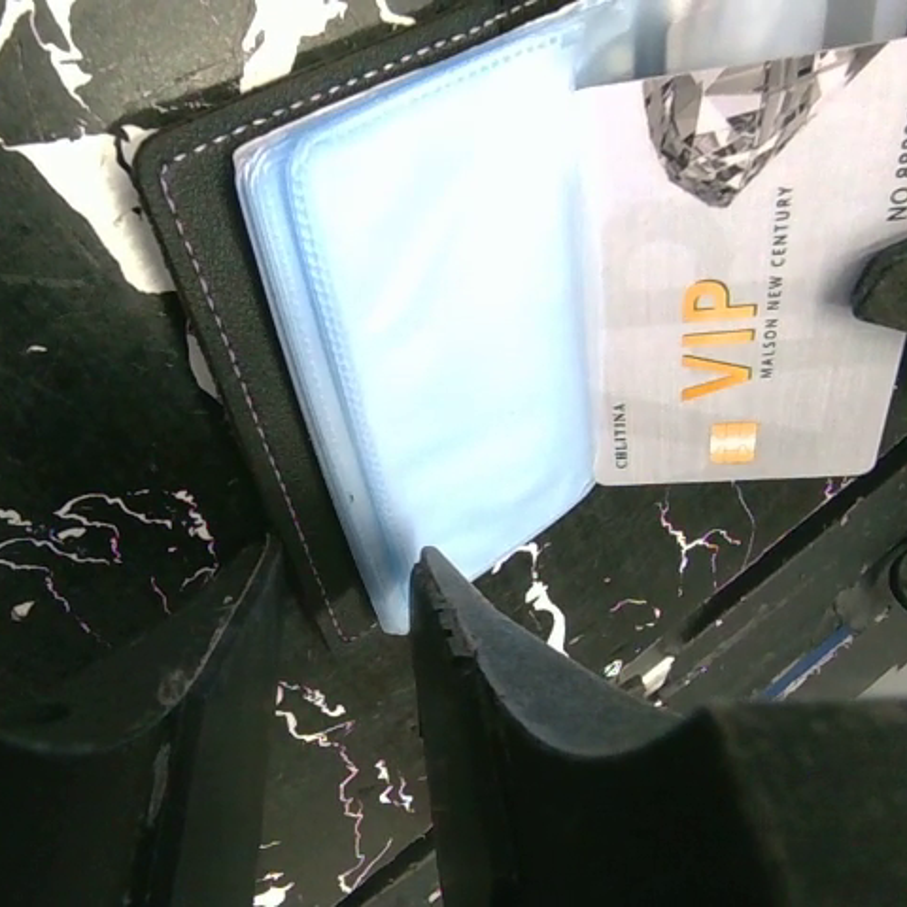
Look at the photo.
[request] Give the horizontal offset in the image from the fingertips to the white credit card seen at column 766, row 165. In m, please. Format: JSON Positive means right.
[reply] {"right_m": 0.065}
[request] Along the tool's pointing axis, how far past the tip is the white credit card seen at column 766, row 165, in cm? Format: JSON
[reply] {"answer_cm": 3.2}
